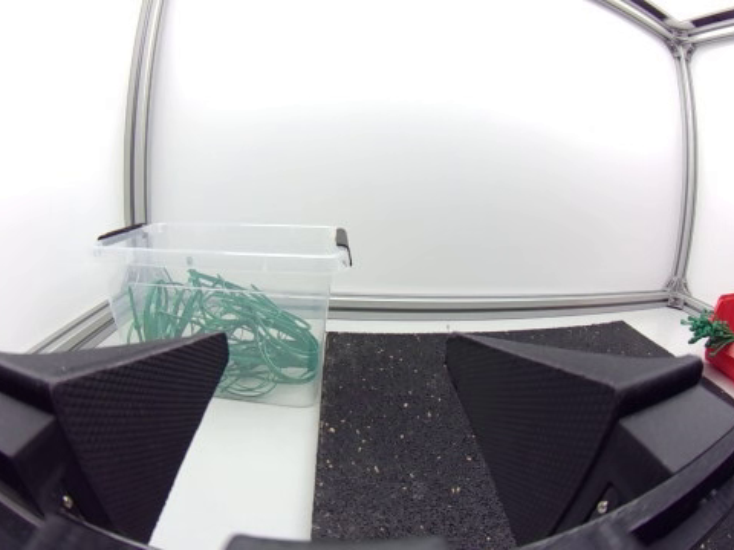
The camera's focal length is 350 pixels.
Is the spot at pixel (503, 365) more in the foreground than the spot at pixel (328, 446)?
Yes

Find which of the spot at pixel (620, 191) and the spot at pixel (461, 515) lies farther from the camera. Answer in a sentence.
The more distant is the spot at pixel (620, 191).

Now find how far the spot at pixel (620, 191) is from the spot at pixel (503, 365). Roughly is fine. Tell me briefly.
Just about 83 centimeters.

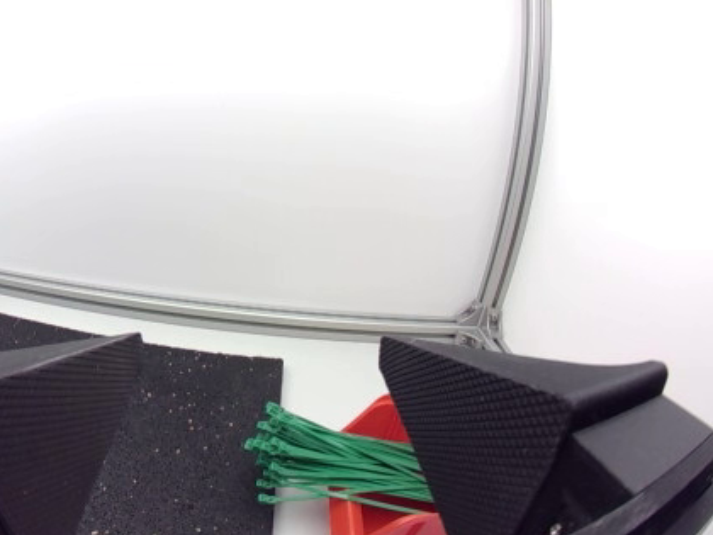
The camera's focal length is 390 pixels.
Is the spot at pixel (180, 483) more in the foreground than the spot at pixel (505, 33)?
Yes

Now find how far the spot at pixel (63, 121) is from the spot at pixel (180, 483). Roughly is fine. Tell me briefly.
Just about 59 centimeters.

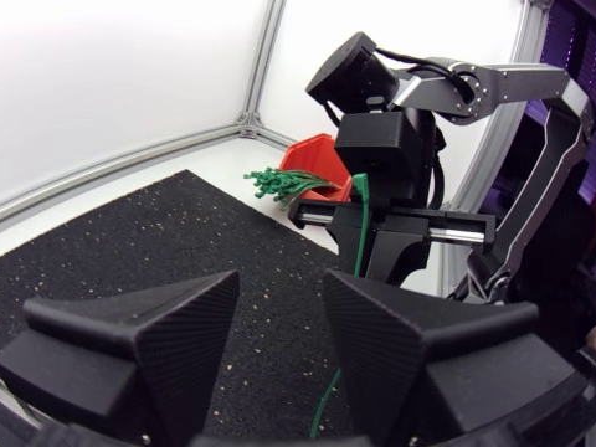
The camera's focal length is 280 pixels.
Is the spot at pixel (62, 278) more in the foreground than the spot at pixel (258, 145)?
Yes

Now find how far the spot at pixel (502, 159) is from the spot at pixel (478, 62). Roughly is fine. Tell me briefly.
Just about 26 centimeters.

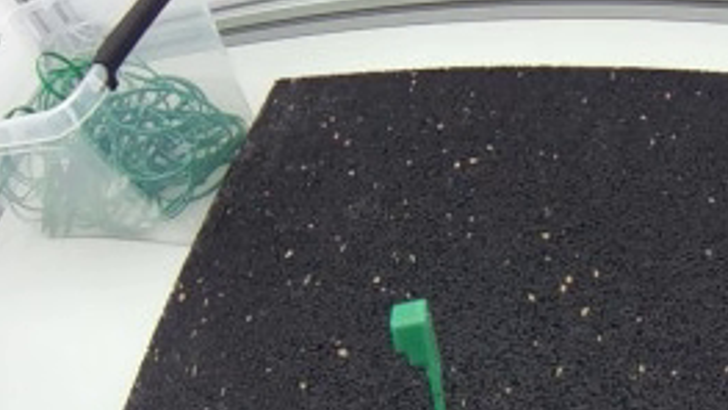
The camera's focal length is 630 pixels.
Is the spot at pixel (676, 242) more in the foreground than the spot at pixel (530, 175)?
Yes

Now find how far the spot at pixel (131, 361) is from the spot at pixel (45, 12). Roughly is fine. Tell me briefly.
Just about 35 centimeters.

